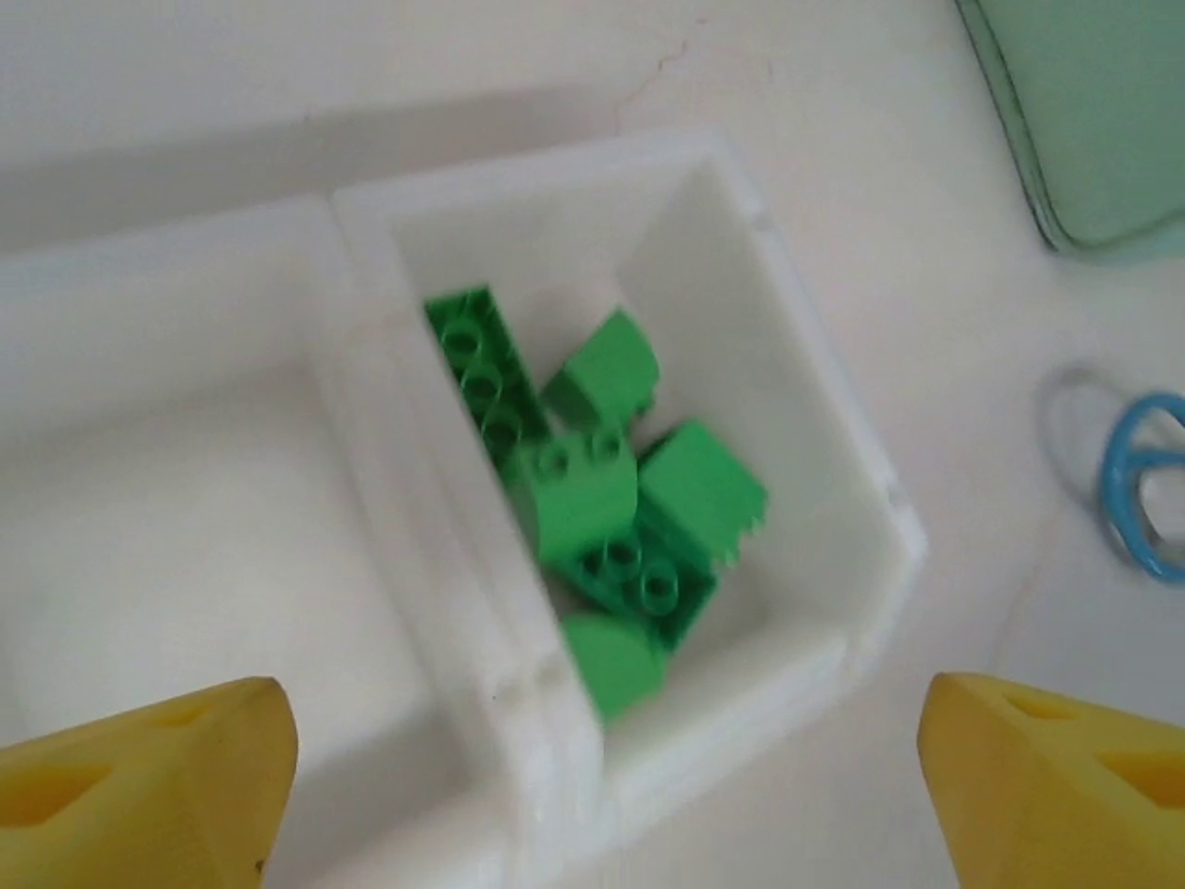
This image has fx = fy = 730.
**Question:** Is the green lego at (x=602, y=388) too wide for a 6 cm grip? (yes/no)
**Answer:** no

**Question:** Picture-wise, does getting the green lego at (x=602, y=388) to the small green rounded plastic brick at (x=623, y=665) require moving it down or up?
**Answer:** down

